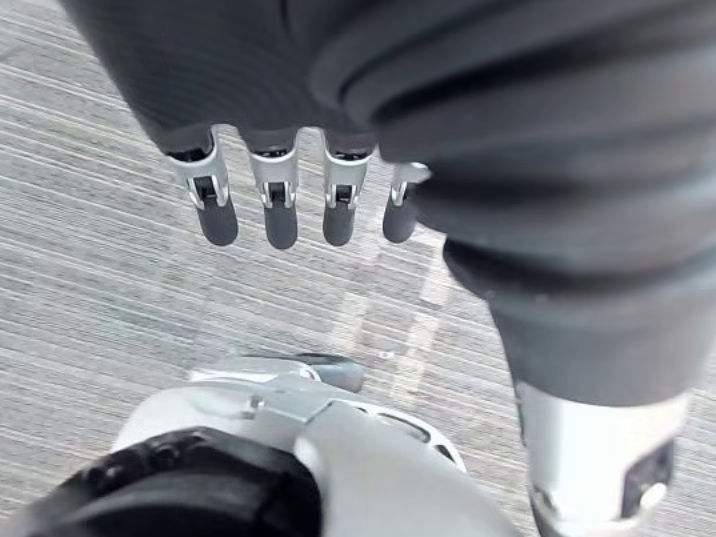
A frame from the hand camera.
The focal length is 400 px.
Give me the range from the camera to the point at (67, 195). Report lengths in inches.
22.3 in

Which one is less deep in the scene, the point at (450, 435) or the point at (298, 84)?
the point at (298, 84)

Are the camera and the point at (335, 297) less than 10 in apart?
no

Camera-to-point at (612, 520) range? Report lengths in inches.
2.8 in

How far off is the point at (115, 355) from whoever took this picture? Report lengths in inches.
22.8 in

